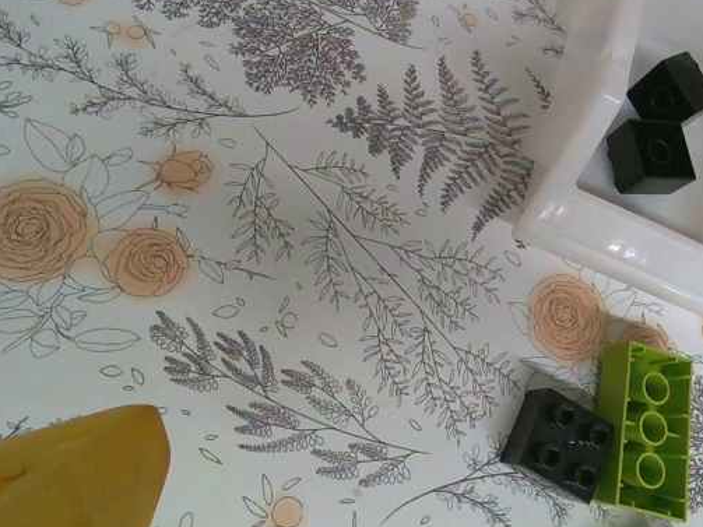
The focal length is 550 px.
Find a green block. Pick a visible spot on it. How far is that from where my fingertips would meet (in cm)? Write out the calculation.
Where the fingertips would meet: at (437, 427), depth ≈ 9.4 cm
Green block: at (643, 382), depth ≈ 22.3 cm
Ahead = object depth − fingertip depth = 22.3 − 9.4 = 12.9 cm
Right of the fingertips ≈ 8.7 cm
Down from the fingertips ≈ 2.9 cm
Distance = √(ahead² + right² + down²) = √(12.9² + 8.7² + 2.9²) = 15.8 cm
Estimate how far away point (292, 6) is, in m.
0.26
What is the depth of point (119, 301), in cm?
19.7
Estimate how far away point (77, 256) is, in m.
0.20
